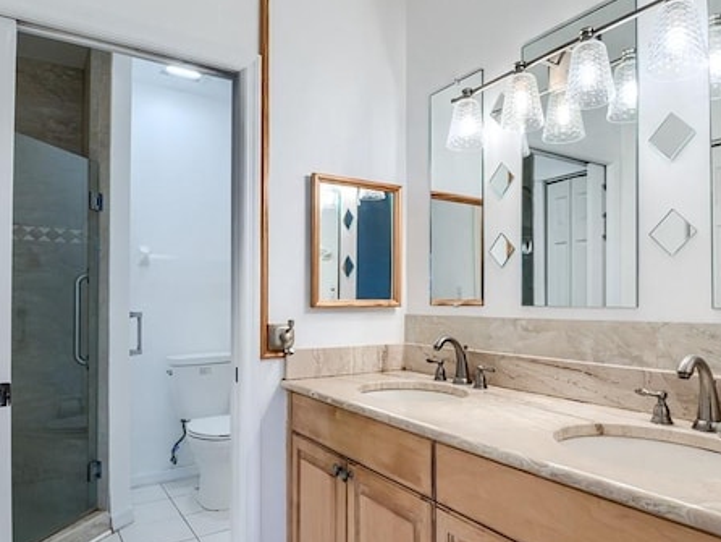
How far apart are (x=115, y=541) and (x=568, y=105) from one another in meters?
2.74

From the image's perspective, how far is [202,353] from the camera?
11.4 feet

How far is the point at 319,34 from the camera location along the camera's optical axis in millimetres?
2145

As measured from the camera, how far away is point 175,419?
10.9 feet

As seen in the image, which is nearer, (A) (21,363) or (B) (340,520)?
(B) (340,520)

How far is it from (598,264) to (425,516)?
2.91 feet

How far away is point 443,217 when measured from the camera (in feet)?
6.90

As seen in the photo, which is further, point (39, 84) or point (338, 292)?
point (39, 84)

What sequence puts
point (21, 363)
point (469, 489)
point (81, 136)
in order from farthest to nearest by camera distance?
point (81, 136) → point (21, 363) → point (469, 489)

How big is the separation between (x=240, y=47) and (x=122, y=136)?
3.89ft

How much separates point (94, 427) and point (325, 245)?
1.67 m

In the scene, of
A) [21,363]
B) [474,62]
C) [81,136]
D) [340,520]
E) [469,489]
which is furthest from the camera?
[81,136]

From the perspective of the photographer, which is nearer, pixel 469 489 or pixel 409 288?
pixel 469 489

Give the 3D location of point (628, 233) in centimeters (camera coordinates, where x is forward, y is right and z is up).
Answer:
(143, 77, 11)

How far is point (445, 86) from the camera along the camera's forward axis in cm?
214

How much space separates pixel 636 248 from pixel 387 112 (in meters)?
1.28

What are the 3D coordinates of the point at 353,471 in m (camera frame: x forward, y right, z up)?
(1.49, -0.02, -0.60)

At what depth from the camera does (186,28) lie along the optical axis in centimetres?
188

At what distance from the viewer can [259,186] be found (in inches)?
76.1

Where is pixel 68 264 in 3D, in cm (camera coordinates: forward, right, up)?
(270, -145, 2)

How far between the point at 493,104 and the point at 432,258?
639 mm

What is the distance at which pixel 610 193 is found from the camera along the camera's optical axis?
4.90 ft

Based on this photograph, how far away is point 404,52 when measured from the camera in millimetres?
2378
